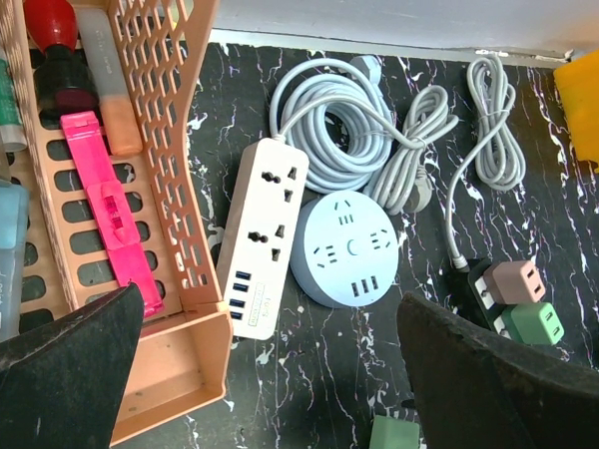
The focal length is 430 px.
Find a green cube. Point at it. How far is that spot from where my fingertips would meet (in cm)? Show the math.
Where the fingertips would meet: at (265, 295), depth ≈ 14.9 cm
Green cube: at (393, 444), depth ≈ 38.8 cm
Ahead = object depth − fingertip depth = 38.8 − 14.9 = 23.9 cm
Right of the fingertips ≈ 11.2 cm
Down from the fingertips ≈ 16.4 cm
Distance = √(ahead² + right² + down²) = √(23.9² + 11.2² + 16.4²) = 31.1 cm
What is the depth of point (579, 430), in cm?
6.0
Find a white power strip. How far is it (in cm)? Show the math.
Location: (253, 263)
Opposite edges: (237, 336), (278, 141)
Size in pixels = √((278 − 237)² + (336 − 141)²) = 199 px
Actual size ≈ 15.8 cm
Depth = focal length × actual size ÷ size in pixels = 430 × 15.8 ÷ 199 = 34.1 cm
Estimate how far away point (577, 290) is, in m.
0.606
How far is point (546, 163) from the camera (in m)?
0.618
